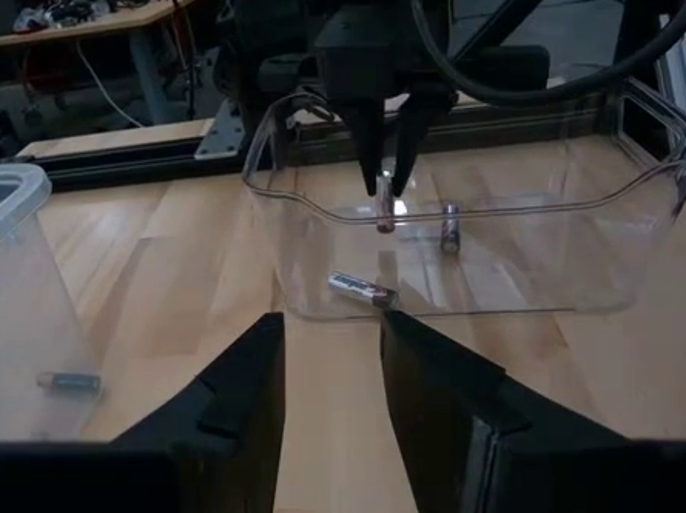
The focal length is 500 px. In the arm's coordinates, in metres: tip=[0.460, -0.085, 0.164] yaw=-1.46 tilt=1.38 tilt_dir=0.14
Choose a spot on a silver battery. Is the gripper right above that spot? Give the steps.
Silver battery: at (347, 285)
Where the gripper would land: below the image
Offset right in the image ≈ 0.018 m
Offset up in the image ≈ 0.185 m
Image right, in the arm's axes = (cos(yaw), sin(yaw)) = (cos(-1.46), sin(-1.46)) = (0.111, -0.994)
Image up, in the arm's axes = (-sin(yaw), cos(yaw)) = (0.994, 0.111)
Move = offset right × image right + offset up × image up = 0.018 × (0.111, -0.994) + 0.185 × (0.994, 0.111) = (0.186, 0.003) m
New position = tip + move = (0.460, -0.085) + (0.186, 0.003) = (0.646, -0.082) m
Distance to move = √(0.186² + 0.003²) = 0.186 m
Lined up (within 0.02 m)? 0.186 ≥ 0.02, so no
